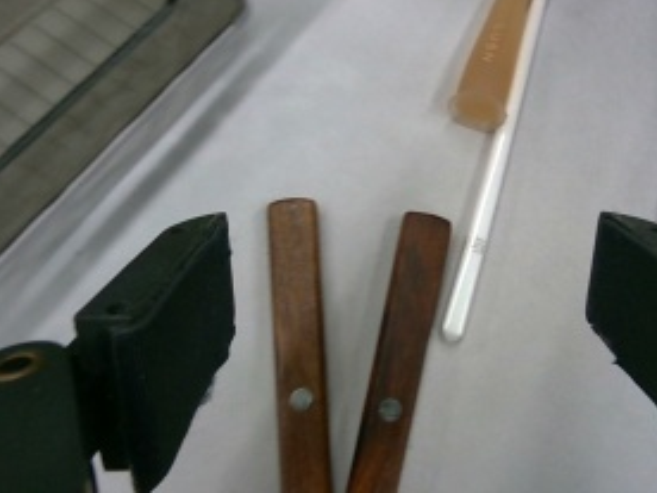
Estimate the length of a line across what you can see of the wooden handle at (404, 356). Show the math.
Real span ≈ 1.3 cm
Endpoints: (378, 350), (422, 360)
Span in pixels = √((422 - 378)² + (360 - 350)²) = 45 px
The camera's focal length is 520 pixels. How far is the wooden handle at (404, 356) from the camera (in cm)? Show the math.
Distance from the camera = focal length × real span / span in pixels = 520 × 1.3 / 45 = 15.0 cm
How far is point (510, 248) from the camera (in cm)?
17.6
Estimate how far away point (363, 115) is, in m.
0.191
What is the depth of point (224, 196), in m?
0.175
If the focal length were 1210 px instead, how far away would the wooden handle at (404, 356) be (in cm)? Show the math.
Distance from the camera = focal length × real span / span in pixels = 1210 × 1.3 / 45 = 35.0 cm
